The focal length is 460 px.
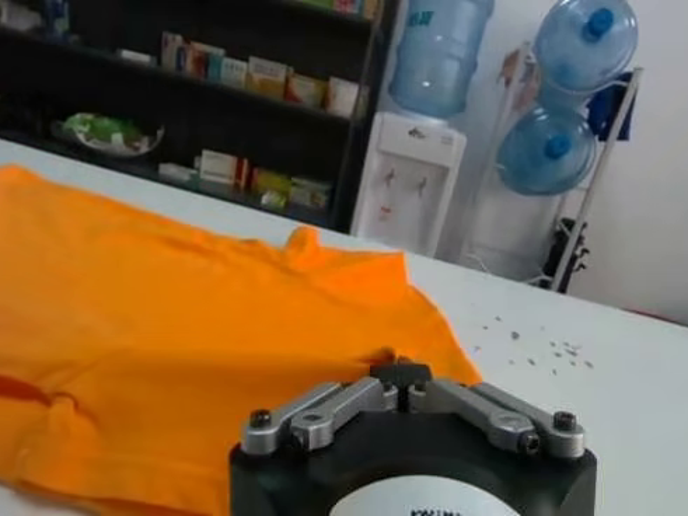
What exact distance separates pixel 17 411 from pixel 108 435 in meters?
0.050

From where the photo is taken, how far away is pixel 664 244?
1.737 m

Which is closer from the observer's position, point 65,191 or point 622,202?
point 65,191

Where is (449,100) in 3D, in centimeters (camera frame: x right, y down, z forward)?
(33.9, -50.7, 145.6)

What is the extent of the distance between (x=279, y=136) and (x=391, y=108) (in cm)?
50.2

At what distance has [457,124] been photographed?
1743 millimetres

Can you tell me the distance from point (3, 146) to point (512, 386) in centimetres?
70.6

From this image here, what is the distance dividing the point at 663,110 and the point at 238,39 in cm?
160.4

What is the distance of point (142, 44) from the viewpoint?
6.151 ft

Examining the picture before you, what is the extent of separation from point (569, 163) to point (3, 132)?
204.2 centimetres

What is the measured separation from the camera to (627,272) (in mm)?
1806

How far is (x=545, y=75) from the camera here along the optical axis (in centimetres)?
134.2

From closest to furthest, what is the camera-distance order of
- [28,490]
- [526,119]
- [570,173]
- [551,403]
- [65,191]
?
[28,490] → [551,403] → [65,191] → [570,173] → [526,119]

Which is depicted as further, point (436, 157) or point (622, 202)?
point (622, 202)

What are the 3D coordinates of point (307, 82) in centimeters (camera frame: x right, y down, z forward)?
(-13.3, -65.3, 171.8)

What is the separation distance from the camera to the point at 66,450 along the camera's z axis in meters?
0.231

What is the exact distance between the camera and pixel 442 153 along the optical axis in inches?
56.01

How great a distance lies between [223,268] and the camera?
44.0 centimetres

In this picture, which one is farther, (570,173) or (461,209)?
(461,209)

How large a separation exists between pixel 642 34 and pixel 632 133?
337mm

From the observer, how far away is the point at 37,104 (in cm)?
201.2

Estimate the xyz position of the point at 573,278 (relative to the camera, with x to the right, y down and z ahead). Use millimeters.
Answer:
(966, 85, 1861)

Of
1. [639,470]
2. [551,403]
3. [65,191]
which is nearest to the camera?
[639,470]
